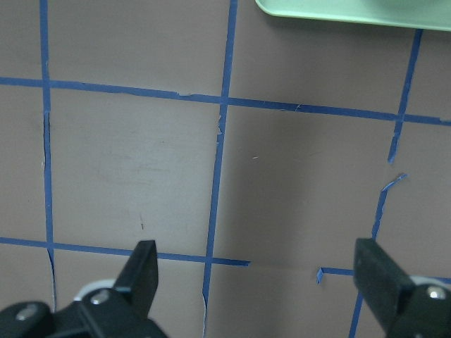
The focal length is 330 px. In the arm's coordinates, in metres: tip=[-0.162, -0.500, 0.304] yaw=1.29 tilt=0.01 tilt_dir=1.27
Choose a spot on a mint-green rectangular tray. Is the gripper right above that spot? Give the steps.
Mint-green rectangular tray: pixel (430, 14)
Going straight down, the gripper lands at: (241, 150)
Offset right in the picture: about 0.239 m
Offset up in the picture: about 0.171 m
Picture right, in the arm's axes = (cos(yaw), sin(yaw)) = (cos(1.29), sin(1.29)) = (0.277, 0.961)
Picture up, in the arm's axes = (-sin(yaw), cos(yaw)) = (-0.961, 0.277)
Move = offset right * picture right + offset up * picture up = 0.239 * (0.277, 0.961) + 0.171 * (-0.961, 0.277) = (-0.098, 0.277) m
Target = tip + move = (-0.162, -0.500) + (-0.098, 0.277) = (-0.260, -0.223) m
Length of the move = sqrt((-0.098)^2 + 0.277^2) = 0.294 m
Lined up (within 0.02 m)? 0.294 >= 0.02, so no
